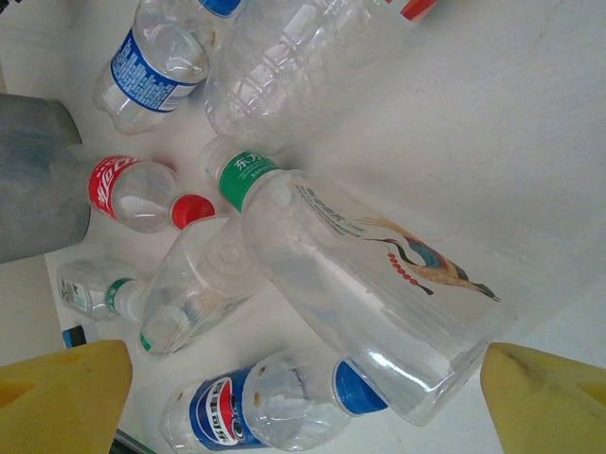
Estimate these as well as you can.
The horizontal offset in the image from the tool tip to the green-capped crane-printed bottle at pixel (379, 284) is 3.1cm to the right.
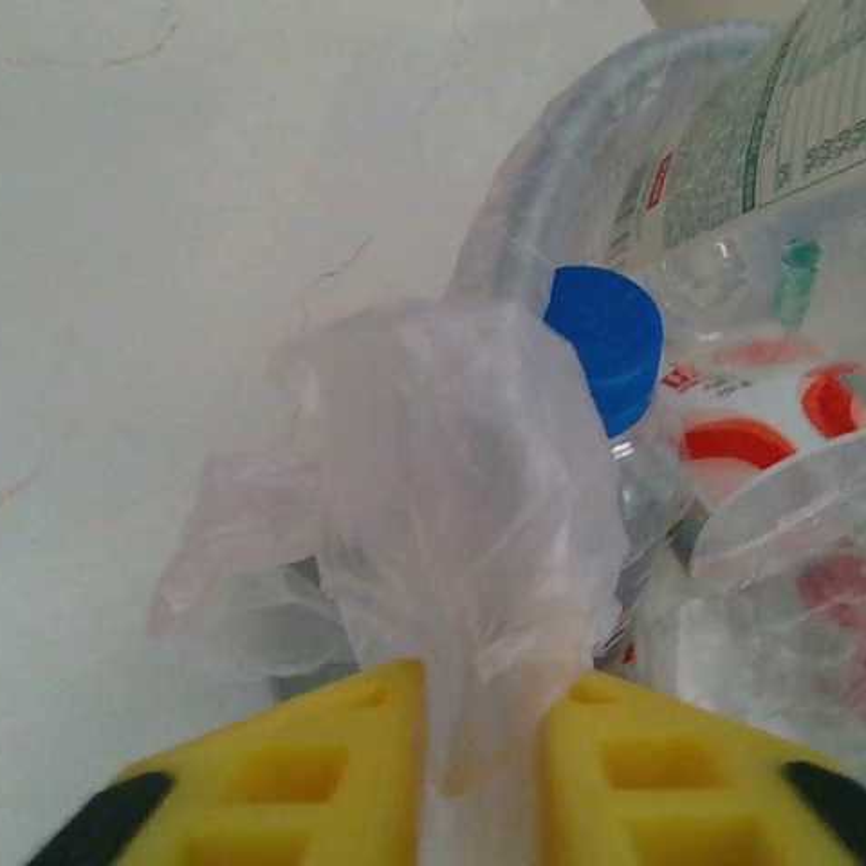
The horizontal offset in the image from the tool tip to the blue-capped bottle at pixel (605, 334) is 2.3cm to the right.
